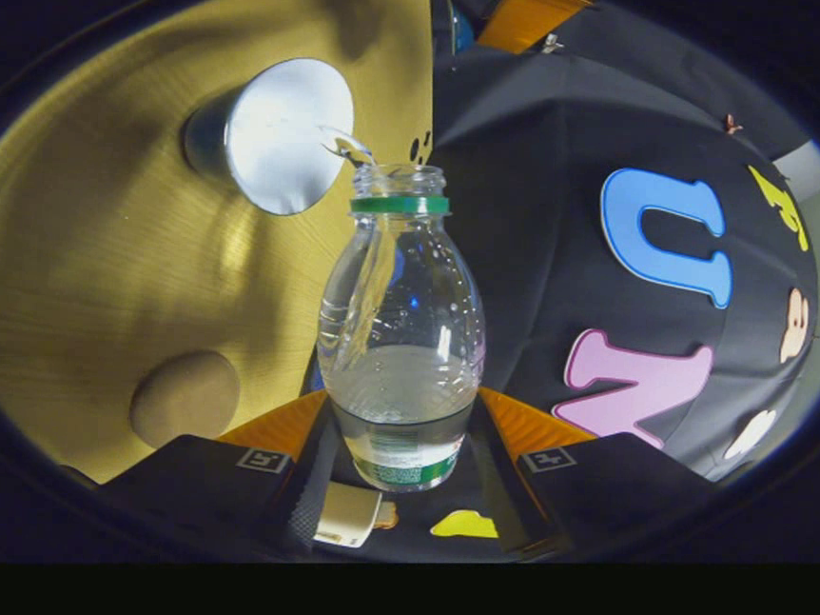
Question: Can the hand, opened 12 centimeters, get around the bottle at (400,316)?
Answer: yep

